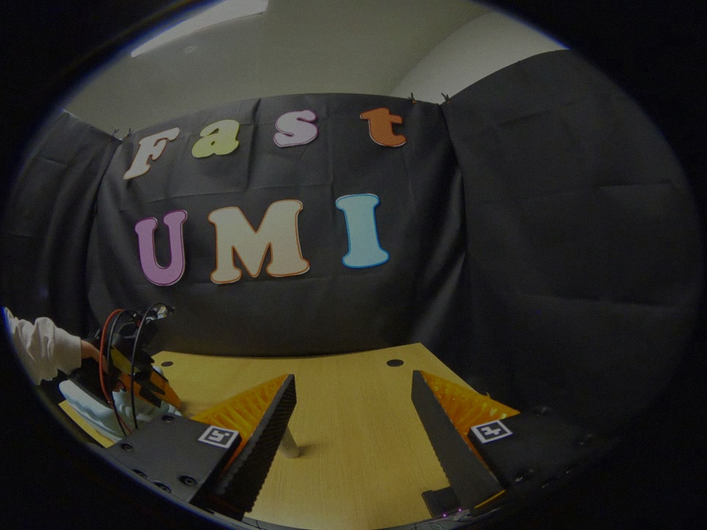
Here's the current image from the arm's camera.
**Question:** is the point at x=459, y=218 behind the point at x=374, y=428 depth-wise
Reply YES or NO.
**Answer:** YES.

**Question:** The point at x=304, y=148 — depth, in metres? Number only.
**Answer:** 0.923

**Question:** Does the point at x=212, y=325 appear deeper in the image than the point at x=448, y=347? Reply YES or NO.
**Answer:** NO.

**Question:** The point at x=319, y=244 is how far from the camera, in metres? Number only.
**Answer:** 0.855

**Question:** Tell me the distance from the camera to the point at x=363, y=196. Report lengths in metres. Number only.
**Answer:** 0.900

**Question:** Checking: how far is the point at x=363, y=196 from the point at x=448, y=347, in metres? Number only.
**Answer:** 0.790

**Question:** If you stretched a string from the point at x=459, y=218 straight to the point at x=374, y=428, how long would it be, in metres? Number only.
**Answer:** 0.928

